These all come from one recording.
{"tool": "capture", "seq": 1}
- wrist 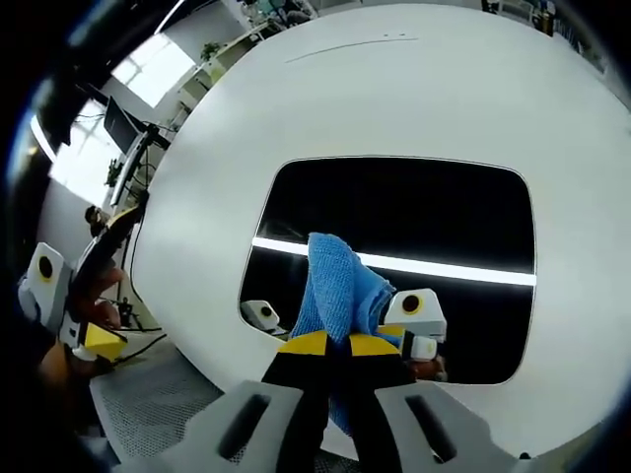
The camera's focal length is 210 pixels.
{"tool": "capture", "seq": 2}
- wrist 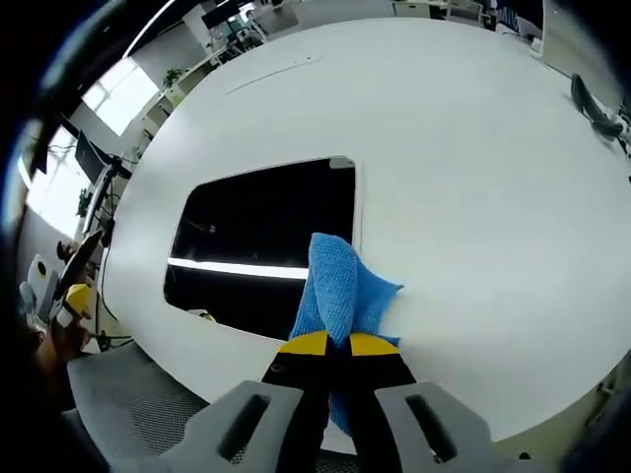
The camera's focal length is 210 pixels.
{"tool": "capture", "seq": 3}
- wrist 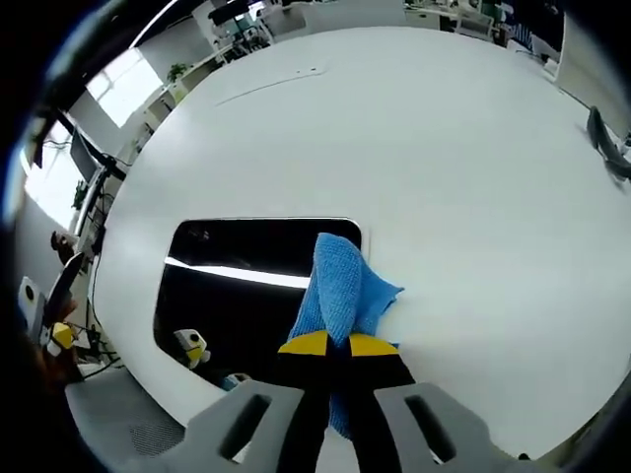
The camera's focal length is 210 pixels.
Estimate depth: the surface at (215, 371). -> 134mm
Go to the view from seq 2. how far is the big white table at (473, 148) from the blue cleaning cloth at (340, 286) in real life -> 185mm
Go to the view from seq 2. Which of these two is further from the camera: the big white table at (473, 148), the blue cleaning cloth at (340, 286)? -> The big white table
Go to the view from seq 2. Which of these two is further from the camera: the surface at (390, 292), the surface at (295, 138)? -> The surface at (295, 138)
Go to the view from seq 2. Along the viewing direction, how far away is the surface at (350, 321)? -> 105mm
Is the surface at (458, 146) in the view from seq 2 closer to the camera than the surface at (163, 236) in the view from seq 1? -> Yes
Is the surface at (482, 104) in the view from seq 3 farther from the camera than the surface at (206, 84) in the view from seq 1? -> No
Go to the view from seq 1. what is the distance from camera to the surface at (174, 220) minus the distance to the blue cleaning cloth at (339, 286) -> 177mm
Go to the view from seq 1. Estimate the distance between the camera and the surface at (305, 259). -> 159mm
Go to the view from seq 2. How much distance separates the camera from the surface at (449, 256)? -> 131mm
